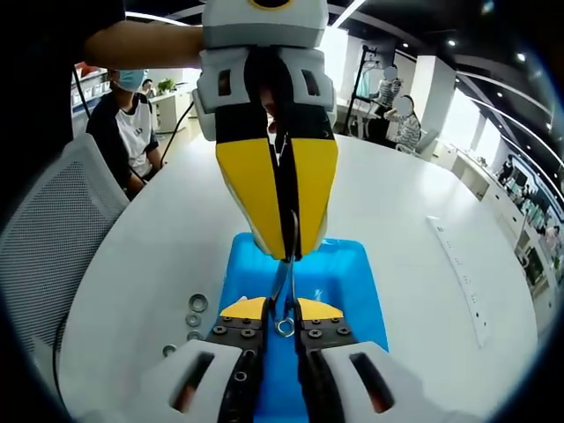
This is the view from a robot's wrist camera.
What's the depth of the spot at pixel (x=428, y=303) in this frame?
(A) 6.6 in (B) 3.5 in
(A)

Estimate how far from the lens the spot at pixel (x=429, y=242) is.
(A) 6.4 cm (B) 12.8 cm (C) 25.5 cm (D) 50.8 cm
(C)

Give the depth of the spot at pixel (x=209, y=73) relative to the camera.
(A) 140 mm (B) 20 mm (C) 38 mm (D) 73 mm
(D)

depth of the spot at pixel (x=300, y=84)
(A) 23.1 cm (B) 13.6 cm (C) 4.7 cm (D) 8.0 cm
(D)

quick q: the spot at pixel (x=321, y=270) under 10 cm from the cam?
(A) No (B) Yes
(A)

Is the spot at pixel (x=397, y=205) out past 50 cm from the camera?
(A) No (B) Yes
(A)

